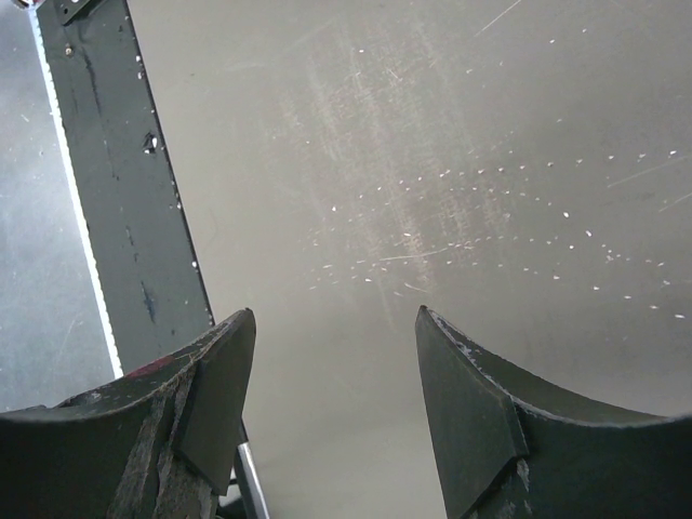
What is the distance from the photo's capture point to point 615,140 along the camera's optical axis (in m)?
0.23

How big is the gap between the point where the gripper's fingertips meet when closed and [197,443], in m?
0.07

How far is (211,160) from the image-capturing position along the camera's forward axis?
352 mm

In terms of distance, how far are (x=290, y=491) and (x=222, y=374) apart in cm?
25.7

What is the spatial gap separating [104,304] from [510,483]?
41.6cm

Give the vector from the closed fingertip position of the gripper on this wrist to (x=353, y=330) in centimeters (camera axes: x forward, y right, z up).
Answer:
(14.9, 0.9, -2.7)

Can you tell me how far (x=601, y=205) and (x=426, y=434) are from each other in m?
0.17

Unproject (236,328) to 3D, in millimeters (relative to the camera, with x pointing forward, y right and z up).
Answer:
(123, -32, -19)

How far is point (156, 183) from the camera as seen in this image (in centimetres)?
37.6

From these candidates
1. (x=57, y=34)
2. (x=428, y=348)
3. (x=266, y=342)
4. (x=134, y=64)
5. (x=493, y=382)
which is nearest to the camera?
(x=493, y=382)

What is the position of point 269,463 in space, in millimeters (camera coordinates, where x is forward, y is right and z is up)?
(327, -59, -156)

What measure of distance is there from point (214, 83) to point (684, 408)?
387mm

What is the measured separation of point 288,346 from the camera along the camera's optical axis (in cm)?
32.1

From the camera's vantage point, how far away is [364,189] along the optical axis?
29.4 centimetres

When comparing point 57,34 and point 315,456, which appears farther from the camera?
point 57,34

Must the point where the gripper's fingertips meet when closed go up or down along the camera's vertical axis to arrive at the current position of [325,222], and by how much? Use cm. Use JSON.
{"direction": "up", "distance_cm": 5.0}

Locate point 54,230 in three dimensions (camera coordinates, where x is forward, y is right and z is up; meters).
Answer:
(0.429, -0.298, 0.033)

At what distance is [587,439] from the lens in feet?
0.16

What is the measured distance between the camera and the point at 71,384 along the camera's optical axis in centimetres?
41.7

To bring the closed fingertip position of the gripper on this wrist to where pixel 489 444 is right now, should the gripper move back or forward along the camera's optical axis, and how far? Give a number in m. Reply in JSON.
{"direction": "back", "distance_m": 0.071}

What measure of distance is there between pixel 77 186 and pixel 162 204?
0.380 feet

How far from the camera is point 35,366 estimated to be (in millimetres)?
441

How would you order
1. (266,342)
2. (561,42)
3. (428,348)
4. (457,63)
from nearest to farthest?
(428,348) → (561,42) → (457,63) → (266,342)

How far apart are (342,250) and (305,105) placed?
11.2 centimetres

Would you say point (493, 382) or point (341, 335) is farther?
point (341, 335)

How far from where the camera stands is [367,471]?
11.55 inches

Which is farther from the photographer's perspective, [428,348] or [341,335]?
[341,335]
